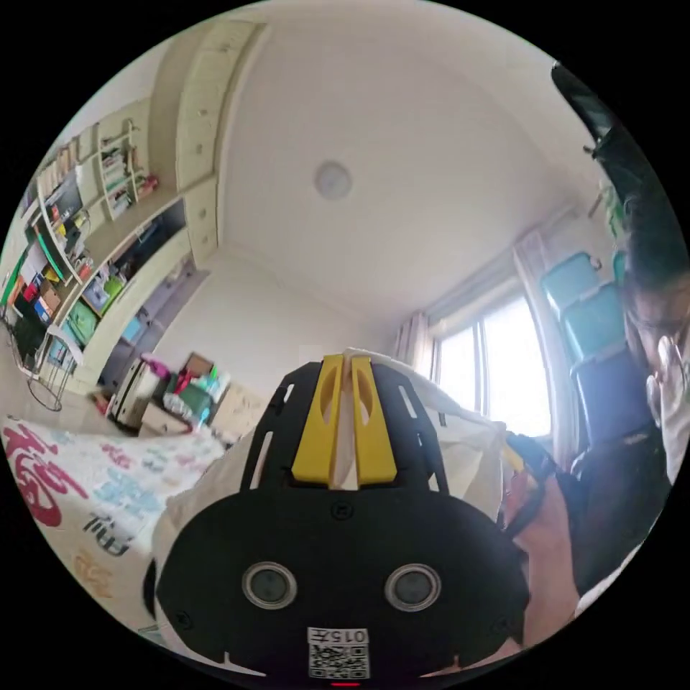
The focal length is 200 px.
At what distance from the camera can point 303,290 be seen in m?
3.644

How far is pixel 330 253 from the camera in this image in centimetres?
285.9

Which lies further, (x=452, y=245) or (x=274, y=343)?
(x=274, y=343)

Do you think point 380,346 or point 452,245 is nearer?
point 452,245

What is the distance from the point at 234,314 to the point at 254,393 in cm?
129.9

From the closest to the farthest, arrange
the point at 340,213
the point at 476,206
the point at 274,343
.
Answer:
the point at 476,206, the point at 340,213, the point at 274,343

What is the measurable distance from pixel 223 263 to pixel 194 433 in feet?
9.536

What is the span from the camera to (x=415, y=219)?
2.130 m

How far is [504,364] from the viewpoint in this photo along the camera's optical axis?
2039mm

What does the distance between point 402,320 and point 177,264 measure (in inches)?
156.68

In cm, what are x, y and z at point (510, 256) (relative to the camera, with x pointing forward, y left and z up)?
(209.8, -228.4, 134.3)

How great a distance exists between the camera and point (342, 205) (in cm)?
217.3

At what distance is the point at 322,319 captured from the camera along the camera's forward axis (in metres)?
3.634

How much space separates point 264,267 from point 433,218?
9.538ft

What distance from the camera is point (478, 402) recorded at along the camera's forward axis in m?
2.167

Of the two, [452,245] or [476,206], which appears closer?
[476,206]

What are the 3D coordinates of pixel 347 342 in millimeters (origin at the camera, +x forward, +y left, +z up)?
(3657, 23, 179)

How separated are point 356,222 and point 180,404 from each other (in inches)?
122.07

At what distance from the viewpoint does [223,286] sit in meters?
2.924

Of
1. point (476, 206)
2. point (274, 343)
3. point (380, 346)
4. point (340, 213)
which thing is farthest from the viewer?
point (380, 346)

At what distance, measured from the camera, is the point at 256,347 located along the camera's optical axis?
292.7 centimetres

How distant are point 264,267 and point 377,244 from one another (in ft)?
6.977

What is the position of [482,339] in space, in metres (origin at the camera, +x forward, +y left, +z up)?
(2.519, -1.923, 0.183)
